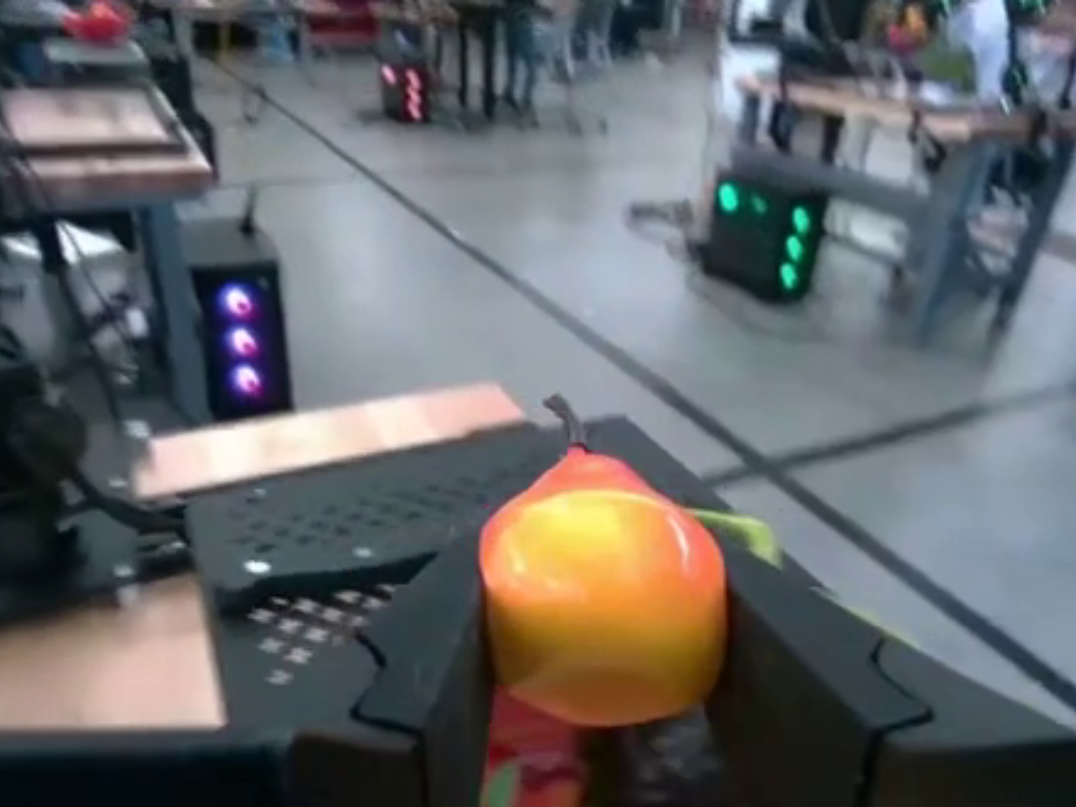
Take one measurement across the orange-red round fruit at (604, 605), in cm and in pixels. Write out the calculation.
Real size ≈ 2.7 cm
Edge pixels: (604, 490), (604, 725)
Size in pixels = 725 − 490 = 235 px
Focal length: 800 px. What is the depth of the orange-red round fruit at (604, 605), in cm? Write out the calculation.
Distance from the camera = focal length × real size / size in pixels = 800 × 2.7 / 235 = 9.2 cm
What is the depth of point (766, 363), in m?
2.919
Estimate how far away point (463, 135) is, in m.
5.774
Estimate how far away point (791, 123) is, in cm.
358.8
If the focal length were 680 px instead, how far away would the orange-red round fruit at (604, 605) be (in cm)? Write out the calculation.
Distance from the camera = focal length × real size / size in pixels = 680 × 2.7 / 235 = 7.8 cm
